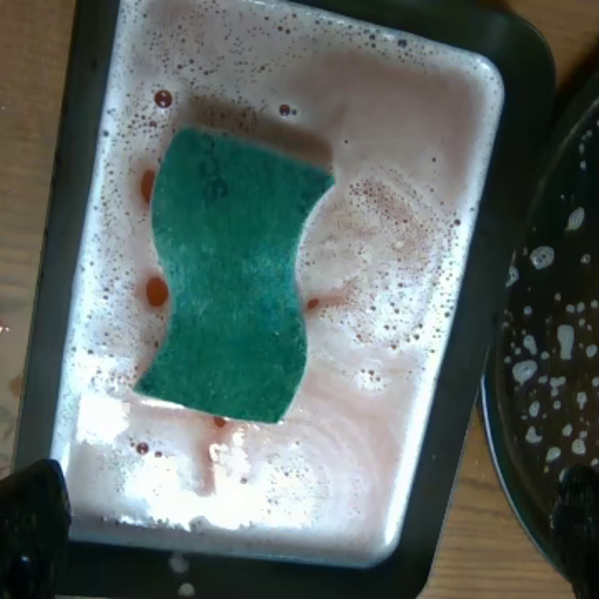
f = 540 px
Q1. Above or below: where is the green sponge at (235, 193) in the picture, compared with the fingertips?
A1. above

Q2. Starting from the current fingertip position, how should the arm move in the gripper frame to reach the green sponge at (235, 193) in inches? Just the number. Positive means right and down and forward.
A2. (-1.2, -0.6, 5.8)

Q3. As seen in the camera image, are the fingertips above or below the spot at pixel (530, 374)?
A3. below

